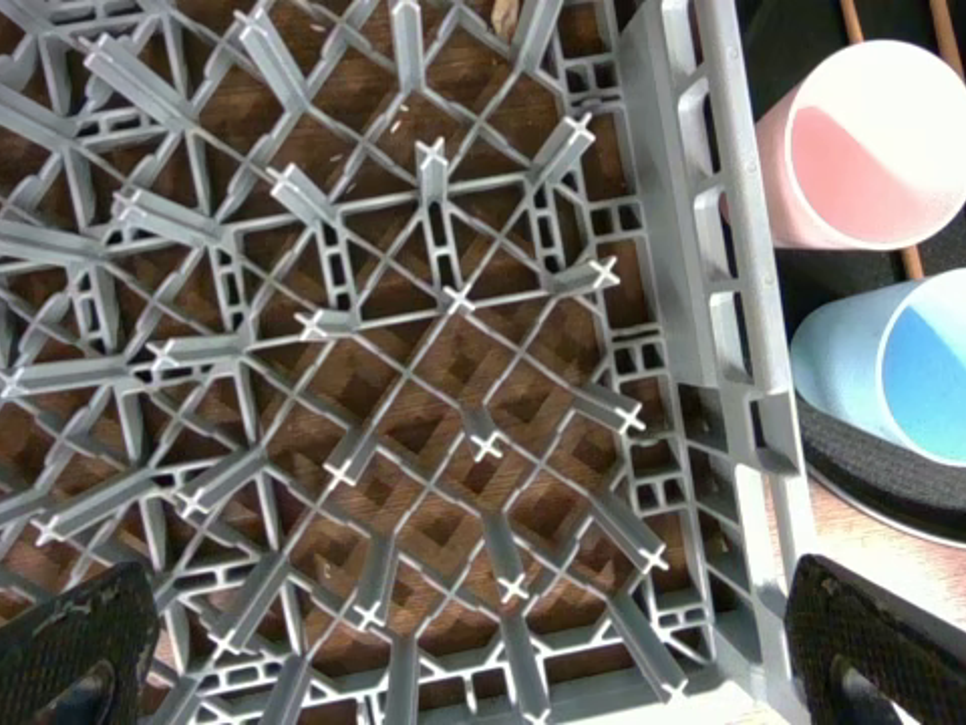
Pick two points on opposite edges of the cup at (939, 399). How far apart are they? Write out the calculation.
Actual span ~ 7.4 cm
Edges: (911, 283), (955, 465)
Span in pixels = sqrt((955 - 911)**2 + (465 - 283)**2) = 187 px
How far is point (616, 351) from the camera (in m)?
0.320
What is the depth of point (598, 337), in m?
0.319
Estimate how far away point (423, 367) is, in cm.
31.7
